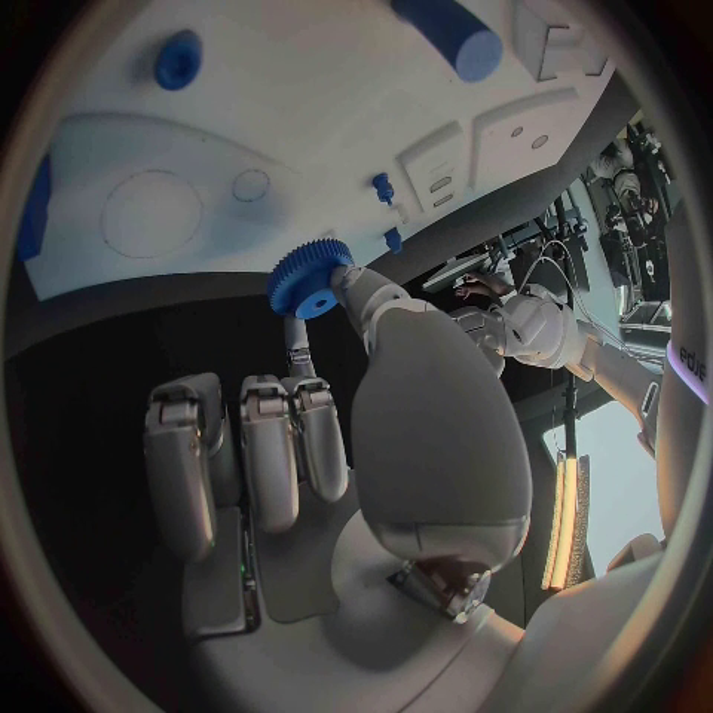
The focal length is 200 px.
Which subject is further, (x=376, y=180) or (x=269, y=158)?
(x=376, y=180)

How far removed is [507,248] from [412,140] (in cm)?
137.2

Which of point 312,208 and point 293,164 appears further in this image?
point 312,208

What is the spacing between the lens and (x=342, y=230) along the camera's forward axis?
0.205 meters

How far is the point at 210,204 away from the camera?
0.302 feet

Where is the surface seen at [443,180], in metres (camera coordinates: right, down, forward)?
(0.091, -0.140, 0.158)

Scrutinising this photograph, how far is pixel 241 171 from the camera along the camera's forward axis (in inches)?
3.39

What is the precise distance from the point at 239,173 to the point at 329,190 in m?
0.073

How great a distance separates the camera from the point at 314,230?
18.1cm

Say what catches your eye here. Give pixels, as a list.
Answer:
- blue gear [309, 277]

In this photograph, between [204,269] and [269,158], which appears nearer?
[269,158]

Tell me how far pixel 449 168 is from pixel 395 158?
60mm

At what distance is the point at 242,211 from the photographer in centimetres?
11.4

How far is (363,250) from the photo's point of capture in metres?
0.279

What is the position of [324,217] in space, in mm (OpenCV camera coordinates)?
(-25, -103, 169)

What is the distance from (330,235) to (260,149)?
0.126 m

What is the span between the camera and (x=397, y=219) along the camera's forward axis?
22.7cm

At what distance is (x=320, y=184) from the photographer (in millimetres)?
127
